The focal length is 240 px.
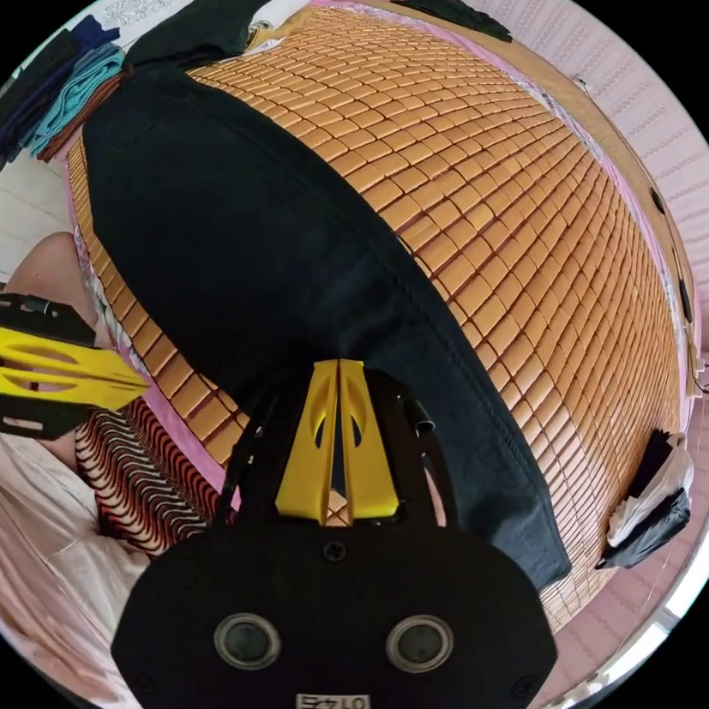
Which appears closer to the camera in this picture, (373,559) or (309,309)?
(373,559)

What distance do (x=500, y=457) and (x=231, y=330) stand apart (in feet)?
0.950

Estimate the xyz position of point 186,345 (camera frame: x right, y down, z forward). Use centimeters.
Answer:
(-15.1, -0.9, 18.5)

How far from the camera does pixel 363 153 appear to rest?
0.699 ft

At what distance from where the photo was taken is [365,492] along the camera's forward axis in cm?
6.2

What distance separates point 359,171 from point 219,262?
16.7cm

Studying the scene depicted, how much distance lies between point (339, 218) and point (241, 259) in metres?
0.094

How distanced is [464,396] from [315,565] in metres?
0.202

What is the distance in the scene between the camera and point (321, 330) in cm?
19.3

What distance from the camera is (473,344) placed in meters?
0.219

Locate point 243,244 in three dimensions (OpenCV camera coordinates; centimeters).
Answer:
(-9.5, -9.7, 18.4)

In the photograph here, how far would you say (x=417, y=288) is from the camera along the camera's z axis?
204 mm

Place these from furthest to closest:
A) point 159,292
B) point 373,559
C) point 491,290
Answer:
point 491,290 → point 159,292 → point 373,559

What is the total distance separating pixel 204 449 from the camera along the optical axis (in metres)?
0.191

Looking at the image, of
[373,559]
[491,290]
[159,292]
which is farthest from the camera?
[491,290]

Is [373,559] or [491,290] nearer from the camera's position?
[373,559]

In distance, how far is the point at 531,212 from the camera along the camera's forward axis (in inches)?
9.57

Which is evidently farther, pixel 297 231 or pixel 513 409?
pixel 513 409

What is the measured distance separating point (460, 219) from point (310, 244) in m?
0.164

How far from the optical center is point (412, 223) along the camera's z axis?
0.704 feet

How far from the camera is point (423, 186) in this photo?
22.0 centimetres

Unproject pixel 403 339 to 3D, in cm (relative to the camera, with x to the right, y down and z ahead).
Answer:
(4.1, -1.3, 20.1)

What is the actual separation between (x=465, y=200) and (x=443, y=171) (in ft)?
0.142
